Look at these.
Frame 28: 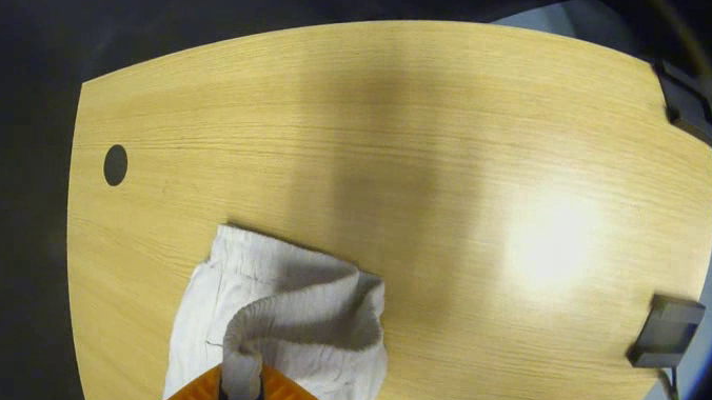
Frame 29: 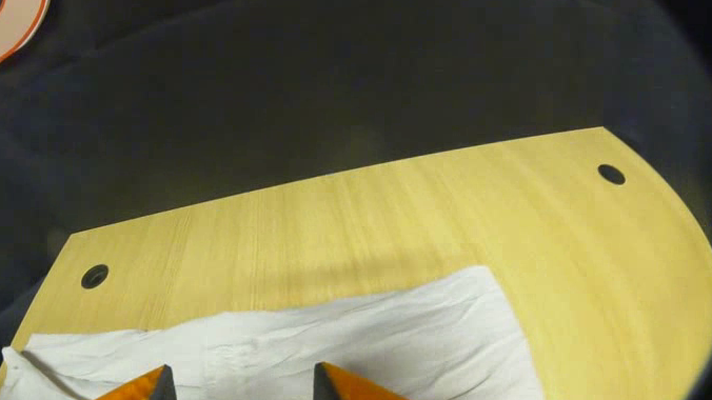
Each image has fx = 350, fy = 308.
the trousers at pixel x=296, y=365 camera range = 26.7cm
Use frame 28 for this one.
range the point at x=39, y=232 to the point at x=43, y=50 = 31.1cm
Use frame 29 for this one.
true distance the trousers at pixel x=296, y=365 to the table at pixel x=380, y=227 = 23.6cm
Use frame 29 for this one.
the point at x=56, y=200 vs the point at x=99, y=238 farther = the point at x=99, y=238
